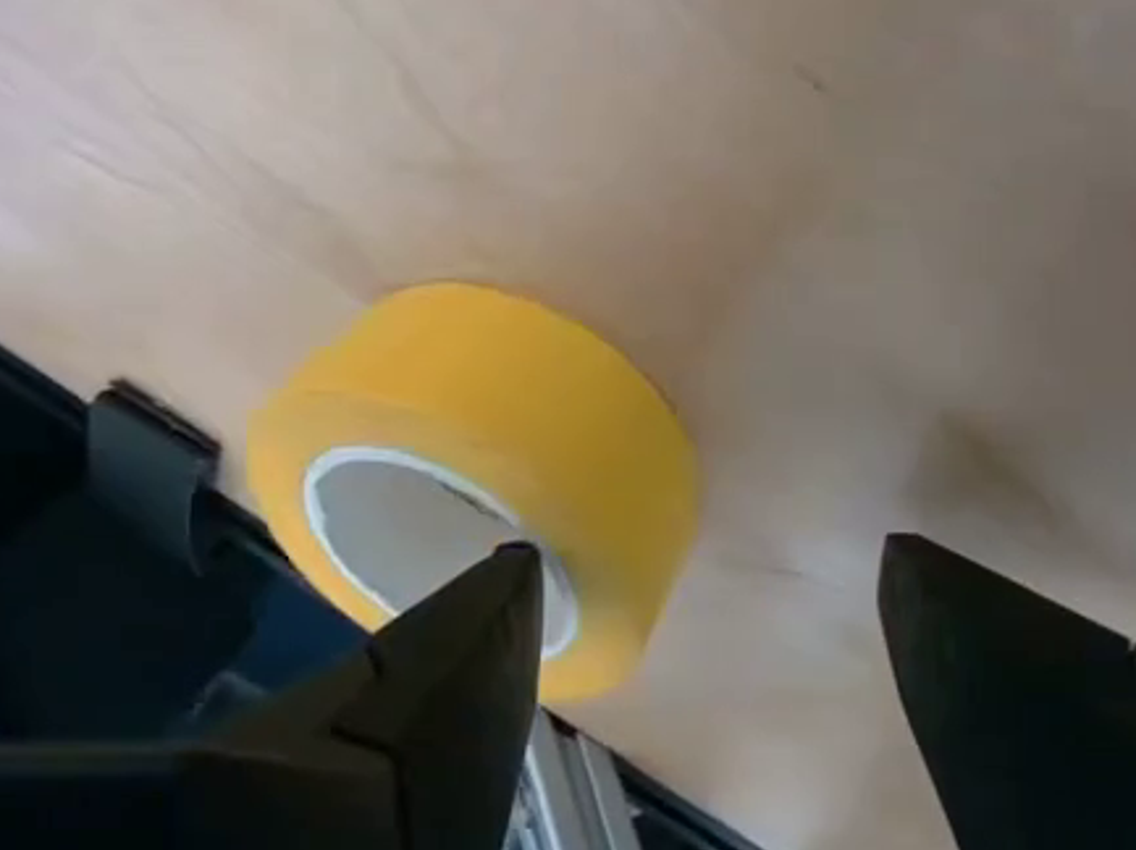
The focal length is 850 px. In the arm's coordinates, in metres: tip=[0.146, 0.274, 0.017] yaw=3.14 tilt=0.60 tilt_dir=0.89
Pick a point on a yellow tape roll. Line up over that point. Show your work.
Yellow tape roll: at (463, 431)
Where the gripper would land: (753, 469)
Offset right in the image ≈ -0.031 m
Offset up in the image ≈ 0.017 m
Image right, in the arm's axes = (cos(yaw), sin(yaw)) = (cos(3.14), sin(3.14)) = (-1.000, 0.002)
Image up, in the arm's axes = (-sin(yaw), cos(yaw)) = (-0.002, -1.000)
Move = offset right · image right + offset up · image up = -0.031 · (-1.000, 0.002) + 0.017 · (-0.002, -1.000) = (0.031, -0.017) m
Goal = tip + move = (0.146, 0.274) + (0.031, -0.017) = (0.177, 0.257) m
Length of the move = √(0.031² + (-0.017)²) = 0.035 m
Lined up already (within 0.02 m)? 0.035 ≥ 0.02, so no
